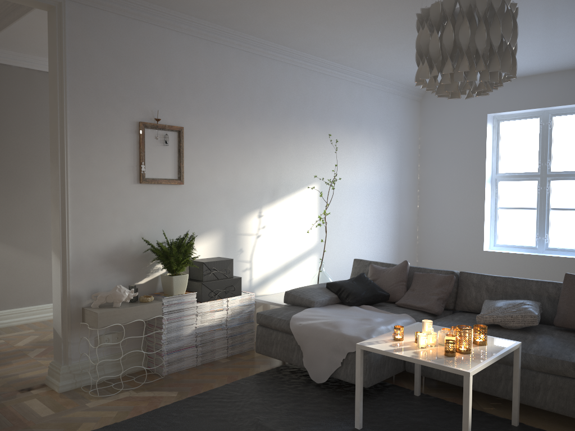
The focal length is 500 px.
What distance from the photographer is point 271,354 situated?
387 centimetres

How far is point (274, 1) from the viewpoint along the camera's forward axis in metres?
3.67

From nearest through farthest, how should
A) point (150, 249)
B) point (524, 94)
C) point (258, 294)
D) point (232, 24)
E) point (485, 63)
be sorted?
1. point (485, 63)
2. point (150, 249)
3. point (232, 24)
4. point (258, 294)
5. point (524, 94)

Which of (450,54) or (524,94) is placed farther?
(524,94)

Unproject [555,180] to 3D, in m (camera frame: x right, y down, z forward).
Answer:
(3.19, -0.51, 5.93)

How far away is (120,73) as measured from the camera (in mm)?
3665

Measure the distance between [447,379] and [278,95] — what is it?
2980 mm

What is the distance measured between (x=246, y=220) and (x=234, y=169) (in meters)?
0.49

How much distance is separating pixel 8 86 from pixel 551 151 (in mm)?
6061

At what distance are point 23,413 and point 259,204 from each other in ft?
8.34

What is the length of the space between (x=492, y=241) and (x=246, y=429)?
466 cm

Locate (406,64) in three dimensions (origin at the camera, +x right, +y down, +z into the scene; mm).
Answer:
(1284, -1715, 5382)

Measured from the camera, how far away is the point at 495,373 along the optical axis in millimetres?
3139

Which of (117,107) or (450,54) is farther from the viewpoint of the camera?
(117,107)

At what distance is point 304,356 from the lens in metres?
3.62

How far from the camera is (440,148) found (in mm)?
6648

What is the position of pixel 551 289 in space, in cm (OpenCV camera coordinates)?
(194, 49, 367)

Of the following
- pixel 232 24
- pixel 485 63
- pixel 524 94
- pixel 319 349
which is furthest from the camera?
pixel 524 94

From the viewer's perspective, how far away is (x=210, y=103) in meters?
4.27

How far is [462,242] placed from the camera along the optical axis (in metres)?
6.48

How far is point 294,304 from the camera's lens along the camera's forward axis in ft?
13.6

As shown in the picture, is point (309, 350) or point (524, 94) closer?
point (309, 350)

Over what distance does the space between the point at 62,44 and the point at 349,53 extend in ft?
8.91
